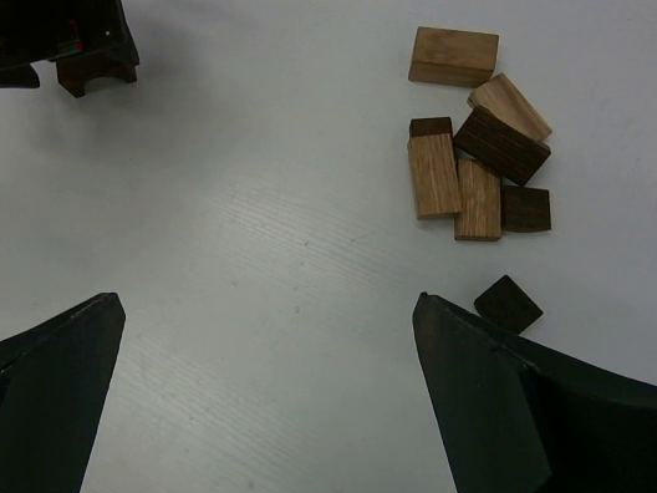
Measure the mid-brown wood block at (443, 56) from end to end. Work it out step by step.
Physical span ≈ 5.9 cm
Edges: (413, 53), (495, 62)
Span in pixels = √((495 - 413)² + (62 - 53)²) = 82 px
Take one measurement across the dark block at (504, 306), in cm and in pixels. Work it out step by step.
Physical span ≈ 3.5 cm
Edges: (488, 289), (525, 328)
Span in pixels = √((525 - 488)² + (328 - 289)²) = 54 px
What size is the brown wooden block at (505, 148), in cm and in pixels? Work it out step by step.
Physical span ≈ 5.7 cm
Edges: (464, 124), (537, 168)
Span in pixels = √((537 - 464)² + (168 - 124)²) = 85 px
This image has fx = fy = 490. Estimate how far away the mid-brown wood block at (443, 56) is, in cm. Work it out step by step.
Distance from the camera = focal length · physical span / span in pixels = 490 · 5.9 / 82 = 35.3 cm
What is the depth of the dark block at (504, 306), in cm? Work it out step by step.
Distance from the camera = focal length · physical span / span in pixels = 490 · 3.5 / 54 = 31.8 cm
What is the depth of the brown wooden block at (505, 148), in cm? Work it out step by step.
Distance from the camera = focal length · physical span / span in pixels = 490 · 5.7 / 85 = 32.9 cm
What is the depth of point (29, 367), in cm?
9.5
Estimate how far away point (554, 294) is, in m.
0.34
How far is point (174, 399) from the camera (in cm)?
37.2
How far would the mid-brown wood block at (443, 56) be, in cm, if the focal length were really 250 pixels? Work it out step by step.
Distance from the camera = focal length · physical span / span in pixels = 250 · 5.9 / 82 = 18.0 cm
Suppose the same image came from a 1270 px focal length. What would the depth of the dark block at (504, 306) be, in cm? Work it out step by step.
Distance from the camera = focal length · physical span / span in pixels = 1270 · 3.5 / 54 = 82.3 cm
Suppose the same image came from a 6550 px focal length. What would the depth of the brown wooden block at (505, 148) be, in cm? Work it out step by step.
Distance from the camera = focal length · physical span / span in pixels = 6550 · 5.7 / 85 = 439.2 cm
